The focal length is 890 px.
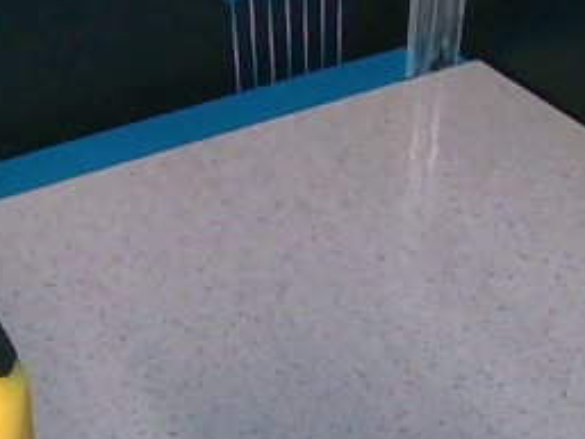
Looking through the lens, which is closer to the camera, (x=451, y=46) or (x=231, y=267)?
(x=231, y=267)

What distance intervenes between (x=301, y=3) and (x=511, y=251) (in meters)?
0.348

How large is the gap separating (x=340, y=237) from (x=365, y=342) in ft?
0.380

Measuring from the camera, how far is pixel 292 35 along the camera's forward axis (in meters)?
0.895

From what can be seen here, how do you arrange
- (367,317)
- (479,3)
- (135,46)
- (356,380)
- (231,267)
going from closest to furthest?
(356,380)
(367,317)
(231,267)
(135,46)
(479,3)

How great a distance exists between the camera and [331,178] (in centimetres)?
75.1

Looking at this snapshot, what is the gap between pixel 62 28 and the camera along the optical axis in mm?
778

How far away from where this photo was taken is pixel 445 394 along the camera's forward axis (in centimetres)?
54.8

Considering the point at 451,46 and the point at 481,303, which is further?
the point at 451,46

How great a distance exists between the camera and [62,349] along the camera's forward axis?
58.5cm

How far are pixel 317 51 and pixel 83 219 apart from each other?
327mm

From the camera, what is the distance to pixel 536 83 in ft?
2.827

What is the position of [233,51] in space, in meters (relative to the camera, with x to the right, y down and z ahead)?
(-0.058, -0.157, 0.872)

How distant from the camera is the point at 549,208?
2.329ft

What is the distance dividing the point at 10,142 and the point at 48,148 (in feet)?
0.117

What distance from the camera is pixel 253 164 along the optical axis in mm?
771

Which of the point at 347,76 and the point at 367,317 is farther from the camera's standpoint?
the point at 347,76

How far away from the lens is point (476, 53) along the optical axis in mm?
929

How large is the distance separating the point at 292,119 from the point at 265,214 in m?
0.150

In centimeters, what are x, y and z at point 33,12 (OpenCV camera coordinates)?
(-21.8, -17.2, 76.0)

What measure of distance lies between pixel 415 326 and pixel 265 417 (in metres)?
0.128

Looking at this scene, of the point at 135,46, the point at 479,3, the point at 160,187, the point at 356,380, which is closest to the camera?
the point at 356,380

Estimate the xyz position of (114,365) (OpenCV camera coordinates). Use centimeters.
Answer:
(-11.6, 9.5, 57.2)
